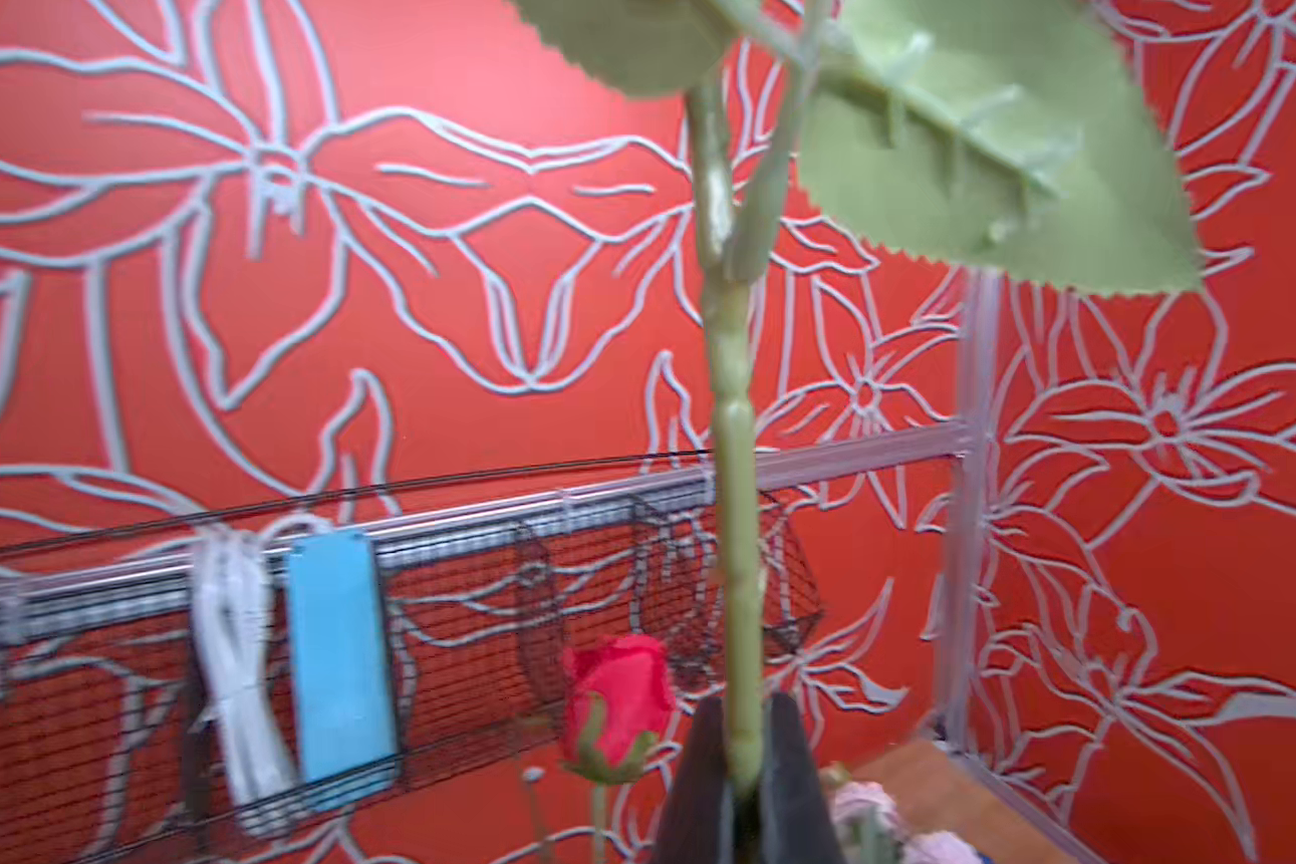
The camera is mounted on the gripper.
How much is the width of the red rose seen at [619, 703]? 47 millimeters
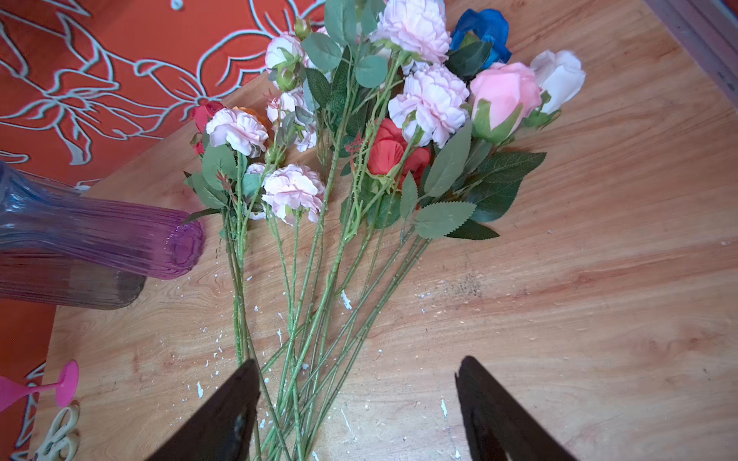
How much is the width of the pink bloom seen at [293, 186]? 68 millimeters
